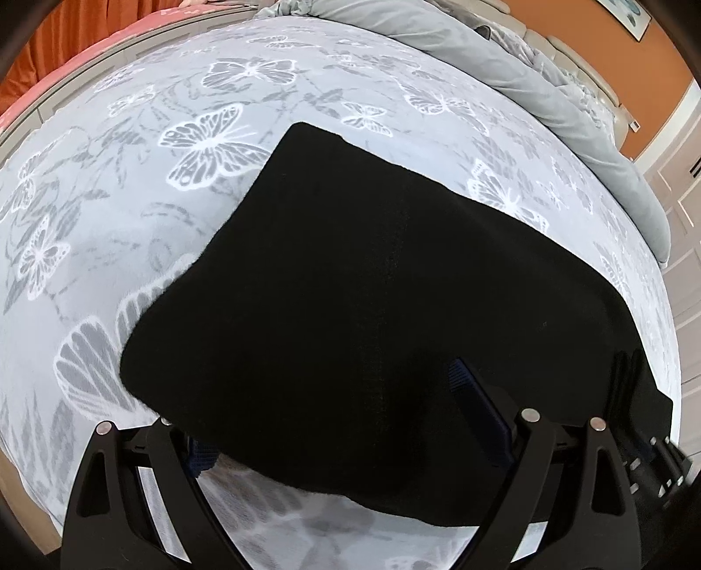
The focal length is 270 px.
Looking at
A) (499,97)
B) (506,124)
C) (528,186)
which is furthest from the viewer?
(499,97)

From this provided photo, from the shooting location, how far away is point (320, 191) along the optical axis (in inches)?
5.58

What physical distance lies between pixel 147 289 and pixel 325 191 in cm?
11.2

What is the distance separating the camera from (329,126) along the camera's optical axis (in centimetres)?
21.1

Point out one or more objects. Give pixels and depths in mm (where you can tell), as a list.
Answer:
- grey rolled duvet (548, 88)
- butterfly-print bedspread (132, 211): 130 mm

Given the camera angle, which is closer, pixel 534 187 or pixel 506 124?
pixel 534 187

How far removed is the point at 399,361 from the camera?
0.12m

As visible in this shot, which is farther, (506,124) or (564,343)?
(506,124)

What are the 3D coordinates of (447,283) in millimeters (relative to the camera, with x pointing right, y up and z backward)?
(55, 1, -143)

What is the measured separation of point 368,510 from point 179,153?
0.26m

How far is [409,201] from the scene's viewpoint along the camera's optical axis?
159mm

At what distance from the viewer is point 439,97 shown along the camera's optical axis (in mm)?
331

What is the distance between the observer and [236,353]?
0.302 feet

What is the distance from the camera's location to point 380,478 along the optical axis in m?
0.09

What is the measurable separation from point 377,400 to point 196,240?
12.6 centimetres

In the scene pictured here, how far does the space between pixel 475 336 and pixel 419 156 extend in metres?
0.17

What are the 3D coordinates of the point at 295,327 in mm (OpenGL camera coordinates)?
(-22, -17, -108)

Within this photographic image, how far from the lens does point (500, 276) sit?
0.512ft
